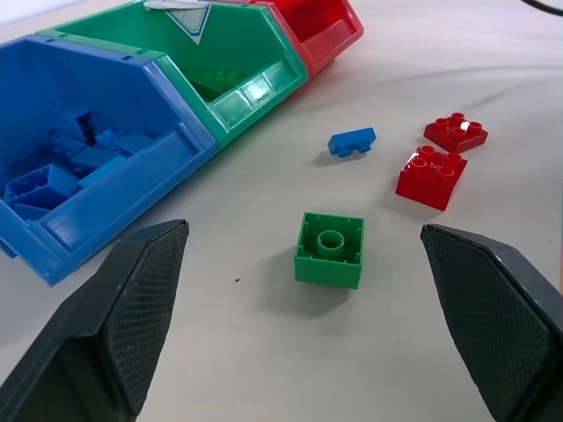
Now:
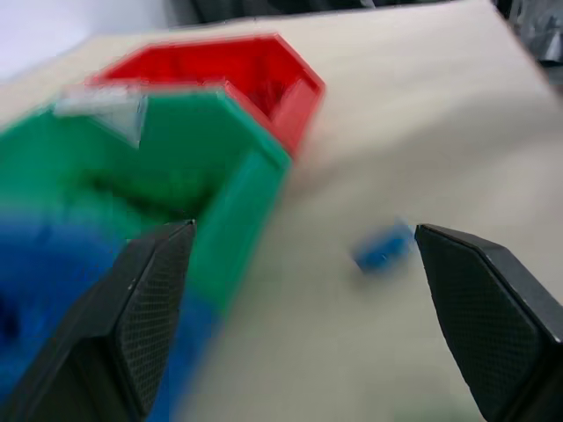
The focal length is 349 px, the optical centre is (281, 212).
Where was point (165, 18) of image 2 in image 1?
out of view
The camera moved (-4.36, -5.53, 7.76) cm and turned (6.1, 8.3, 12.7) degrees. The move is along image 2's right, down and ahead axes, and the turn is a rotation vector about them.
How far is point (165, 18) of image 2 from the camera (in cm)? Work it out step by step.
Same point in image 1: out of view, so can't triangulate
Depth ≈ 85.5 cm
